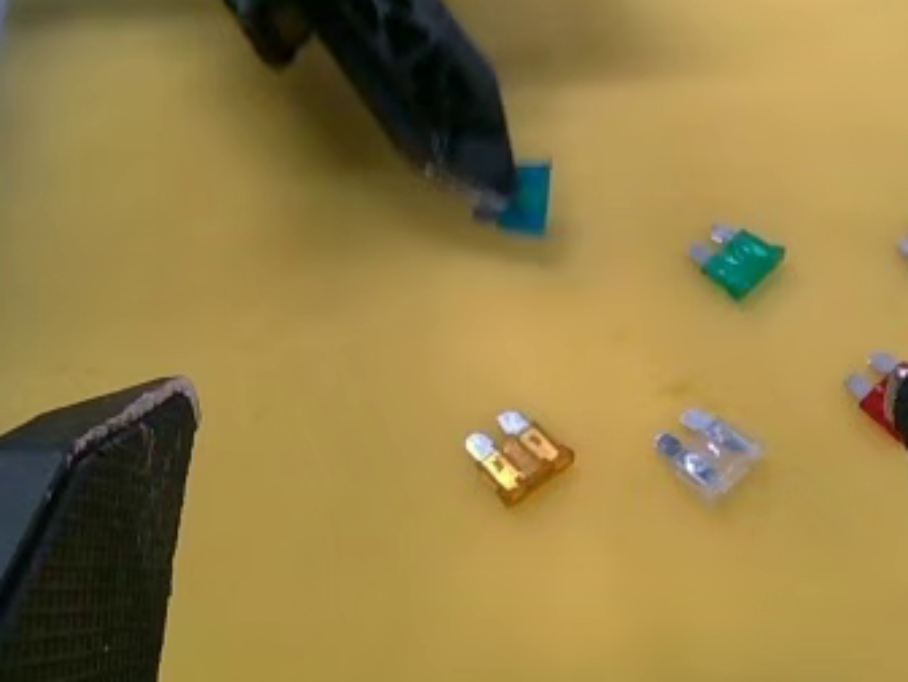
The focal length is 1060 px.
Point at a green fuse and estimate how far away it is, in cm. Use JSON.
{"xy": [742, 260], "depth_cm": 26.1}
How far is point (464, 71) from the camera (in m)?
0.253
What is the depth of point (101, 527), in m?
0.078
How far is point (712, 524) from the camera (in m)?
0.227
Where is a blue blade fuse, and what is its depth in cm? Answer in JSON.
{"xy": [712, 456], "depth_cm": 23.1}
